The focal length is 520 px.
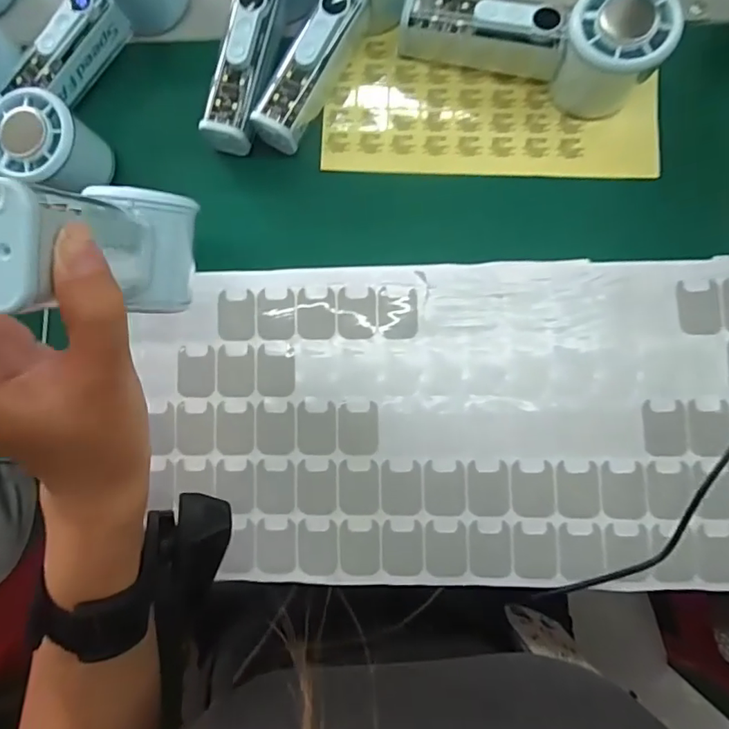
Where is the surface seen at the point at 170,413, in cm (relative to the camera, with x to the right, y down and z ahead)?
(-12.9, 3.2, 33.3)

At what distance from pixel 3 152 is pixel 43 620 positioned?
25.8 cm

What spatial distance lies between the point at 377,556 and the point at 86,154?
32.1 cm

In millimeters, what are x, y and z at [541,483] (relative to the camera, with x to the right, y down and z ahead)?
(107, 72, 343)

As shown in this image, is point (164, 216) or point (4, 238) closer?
point (4, 238)

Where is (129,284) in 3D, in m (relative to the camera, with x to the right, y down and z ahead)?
(-0.111, -0.038, 0.232)

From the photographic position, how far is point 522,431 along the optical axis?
1.127 feet

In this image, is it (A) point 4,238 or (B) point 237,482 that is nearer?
(A) point 4,238

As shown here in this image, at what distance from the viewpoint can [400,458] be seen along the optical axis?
0.340m

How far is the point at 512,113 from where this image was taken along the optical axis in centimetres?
35.3

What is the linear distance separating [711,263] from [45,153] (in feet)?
1.362

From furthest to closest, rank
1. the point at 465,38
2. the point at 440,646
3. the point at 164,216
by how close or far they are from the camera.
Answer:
1. the point at 440,646
2. the point at 465,38
3. the point at 164,216

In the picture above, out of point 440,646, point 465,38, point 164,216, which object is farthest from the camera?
point 440,646

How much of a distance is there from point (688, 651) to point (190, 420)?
1038 millimetres

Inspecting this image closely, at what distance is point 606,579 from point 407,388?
163 mm

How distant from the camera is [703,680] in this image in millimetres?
990

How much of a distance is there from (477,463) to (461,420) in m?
0.028

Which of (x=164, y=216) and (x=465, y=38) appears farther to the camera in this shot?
(x=465, y=38)

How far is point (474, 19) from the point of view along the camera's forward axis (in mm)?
313

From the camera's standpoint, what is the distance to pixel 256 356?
33.6 cm

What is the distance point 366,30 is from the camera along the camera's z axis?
1.111 feet

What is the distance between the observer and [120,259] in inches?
8.77

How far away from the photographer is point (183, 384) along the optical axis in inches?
13.17
